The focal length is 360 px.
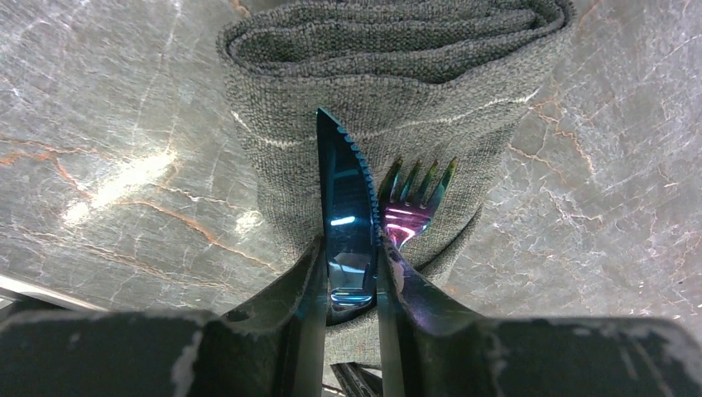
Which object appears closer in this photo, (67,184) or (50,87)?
(50,87)

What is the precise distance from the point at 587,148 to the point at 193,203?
0.172 m

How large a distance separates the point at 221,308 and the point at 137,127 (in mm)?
131

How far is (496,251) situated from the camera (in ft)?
0.690

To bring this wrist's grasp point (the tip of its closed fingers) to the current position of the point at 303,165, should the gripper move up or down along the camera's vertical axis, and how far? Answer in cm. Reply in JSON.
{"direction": "up", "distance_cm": 2.9}

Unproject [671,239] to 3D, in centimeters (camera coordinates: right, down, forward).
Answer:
(20.4, 2.6, 23.0)

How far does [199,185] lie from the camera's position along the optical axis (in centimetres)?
14.3

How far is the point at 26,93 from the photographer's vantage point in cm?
10.7

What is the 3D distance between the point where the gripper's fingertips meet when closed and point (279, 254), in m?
0.051

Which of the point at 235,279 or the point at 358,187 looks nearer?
the point at 358,187

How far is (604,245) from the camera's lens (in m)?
0.223

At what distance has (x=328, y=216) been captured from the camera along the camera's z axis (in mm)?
124

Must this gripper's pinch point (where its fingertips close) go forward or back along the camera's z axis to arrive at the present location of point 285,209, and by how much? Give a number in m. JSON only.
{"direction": "back", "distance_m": 0.018}

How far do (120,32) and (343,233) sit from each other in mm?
89

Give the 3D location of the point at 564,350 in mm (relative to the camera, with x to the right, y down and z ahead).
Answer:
(18, 13, 31)

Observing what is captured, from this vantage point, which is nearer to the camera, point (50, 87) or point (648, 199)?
point (50, 87)

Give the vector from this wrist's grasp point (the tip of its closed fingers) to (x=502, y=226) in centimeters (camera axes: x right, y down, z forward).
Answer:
(8.0, -0.4, 4.2)

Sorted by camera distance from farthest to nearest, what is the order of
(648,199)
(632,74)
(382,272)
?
1. (648,199)
2. (632,74)
3. (382,272)

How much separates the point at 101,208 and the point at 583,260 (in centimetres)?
27.1

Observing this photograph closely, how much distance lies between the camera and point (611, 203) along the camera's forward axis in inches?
7.51

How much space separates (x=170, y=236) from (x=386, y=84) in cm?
12.9

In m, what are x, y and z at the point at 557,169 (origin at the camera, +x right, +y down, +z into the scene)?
(0.093, -0.014, 0.164)

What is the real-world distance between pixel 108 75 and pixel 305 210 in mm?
73

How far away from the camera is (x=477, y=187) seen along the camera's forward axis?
13.3 cm

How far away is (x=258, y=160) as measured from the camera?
0.110 m

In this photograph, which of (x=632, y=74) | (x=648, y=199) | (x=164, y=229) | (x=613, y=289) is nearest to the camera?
(x=632, y=74)

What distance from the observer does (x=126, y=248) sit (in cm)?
16.4
